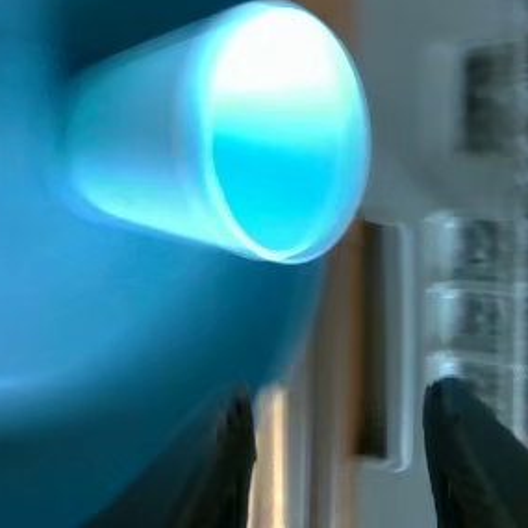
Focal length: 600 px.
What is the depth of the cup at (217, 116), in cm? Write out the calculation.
Actual size ≈ 10.3 cm
Opposite edges: (78, 82), (368, 154)
Size in pixels = √((368 − 78)² + (154 − 82)²) = 299 px
Distance = focal length × actual size ÷ size in pixels = 600 × 10.3 ÷ 299 = 20.7 cm
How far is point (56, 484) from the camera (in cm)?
18.7
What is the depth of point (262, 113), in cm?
21.3
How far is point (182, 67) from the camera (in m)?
0.162
